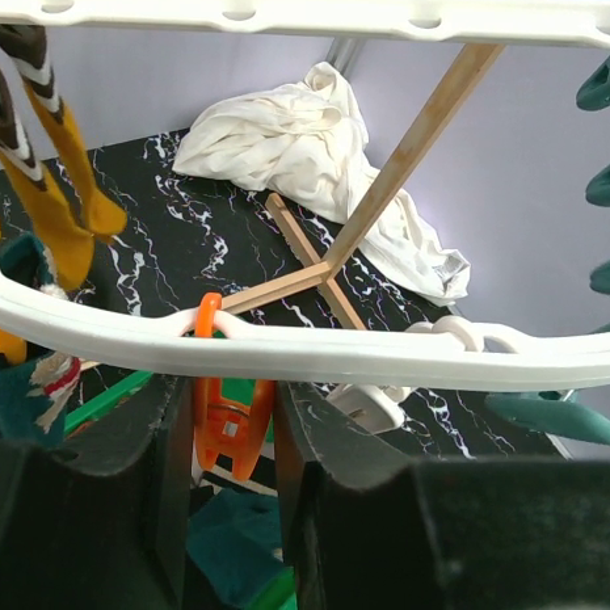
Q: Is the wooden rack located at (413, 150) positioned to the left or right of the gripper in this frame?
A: Right for the wooden rack located at (413, 150).
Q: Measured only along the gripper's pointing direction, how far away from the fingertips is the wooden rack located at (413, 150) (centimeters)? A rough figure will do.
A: 32 cm in the pointing direction.
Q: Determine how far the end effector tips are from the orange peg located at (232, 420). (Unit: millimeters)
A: The orange peg located at (232, 420) is 20 mm away.
